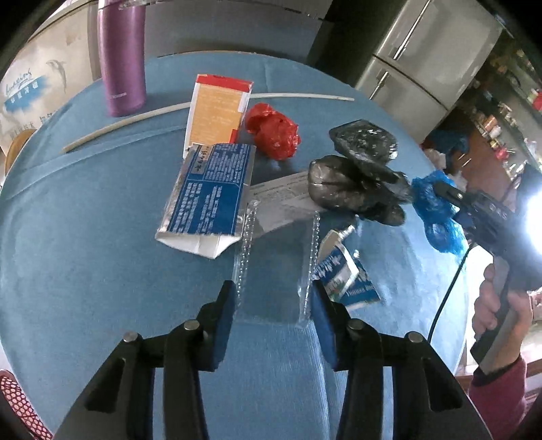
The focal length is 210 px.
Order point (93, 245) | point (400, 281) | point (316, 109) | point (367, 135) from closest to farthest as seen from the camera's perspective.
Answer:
point (93, 245)
point (367, 135)
point (400, 281)
point (316, 109)

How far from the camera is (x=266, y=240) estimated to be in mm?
171

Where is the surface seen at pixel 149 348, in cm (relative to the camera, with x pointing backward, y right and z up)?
(-6.2, -4.8, -4.6)

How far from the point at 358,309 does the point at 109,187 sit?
261 mm

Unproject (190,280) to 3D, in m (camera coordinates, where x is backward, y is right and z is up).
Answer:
(-0.143, -0.059, -0.036)

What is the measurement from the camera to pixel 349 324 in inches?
2.87

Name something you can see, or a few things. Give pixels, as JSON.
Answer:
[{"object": "clear wrapper", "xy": [271, 271]}]

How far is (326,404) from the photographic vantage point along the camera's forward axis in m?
0.12

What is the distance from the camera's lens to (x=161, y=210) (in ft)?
0.53

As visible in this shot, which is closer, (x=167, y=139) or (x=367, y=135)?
(x=367, y=135)

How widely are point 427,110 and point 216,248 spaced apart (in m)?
1.05

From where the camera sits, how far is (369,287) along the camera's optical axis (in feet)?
0.55

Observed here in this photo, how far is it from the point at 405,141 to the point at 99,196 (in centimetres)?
57.4

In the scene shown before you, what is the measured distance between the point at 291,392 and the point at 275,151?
22.0 cm

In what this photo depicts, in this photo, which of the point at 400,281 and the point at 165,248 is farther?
the point at 400,281

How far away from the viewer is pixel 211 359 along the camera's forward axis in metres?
0.06

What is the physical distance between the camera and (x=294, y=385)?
125 mm

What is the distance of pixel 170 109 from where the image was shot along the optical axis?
0.723 feet
